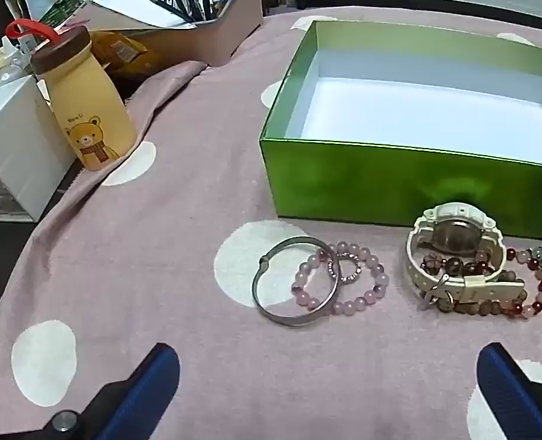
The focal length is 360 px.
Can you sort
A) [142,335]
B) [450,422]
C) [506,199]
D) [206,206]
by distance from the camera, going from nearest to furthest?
[450,422] < [506,199] < [142,335] < [206,206]

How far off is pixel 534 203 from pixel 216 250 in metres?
0.223

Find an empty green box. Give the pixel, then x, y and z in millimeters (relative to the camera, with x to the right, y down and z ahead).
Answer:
(443, 194), at (108, -17, 210)

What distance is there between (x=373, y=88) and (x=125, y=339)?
32.9 centimetres

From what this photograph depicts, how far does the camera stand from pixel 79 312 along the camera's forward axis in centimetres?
24.5

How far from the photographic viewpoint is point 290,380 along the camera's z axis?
0.194m

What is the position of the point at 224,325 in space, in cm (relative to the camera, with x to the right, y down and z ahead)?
(-3.1, 6.6, 22.2)

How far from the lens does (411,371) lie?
0.183 metres

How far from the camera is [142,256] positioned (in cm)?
26.8

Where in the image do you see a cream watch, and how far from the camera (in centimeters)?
[453,237], 21.2 centimeters

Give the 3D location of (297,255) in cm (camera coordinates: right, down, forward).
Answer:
(1.8, 2.4, 24.7)

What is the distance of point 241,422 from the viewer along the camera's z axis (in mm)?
182

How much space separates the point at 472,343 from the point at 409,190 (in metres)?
0.104

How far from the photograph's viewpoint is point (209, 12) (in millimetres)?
419

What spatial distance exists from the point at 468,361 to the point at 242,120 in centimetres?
29.3

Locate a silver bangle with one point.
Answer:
[266, 306]

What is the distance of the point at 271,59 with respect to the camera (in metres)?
0.433

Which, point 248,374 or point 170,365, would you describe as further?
point 248,374

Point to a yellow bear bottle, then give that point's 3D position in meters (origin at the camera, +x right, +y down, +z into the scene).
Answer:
(89, 105), at (-0.175, -0.109, 0.302)

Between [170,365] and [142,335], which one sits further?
[142,335]

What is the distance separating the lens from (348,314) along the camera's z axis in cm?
21.3

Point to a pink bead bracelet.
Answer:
(370,295)

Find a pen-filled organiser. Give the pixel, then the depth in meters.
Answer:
(201, 15), 0.423 meters
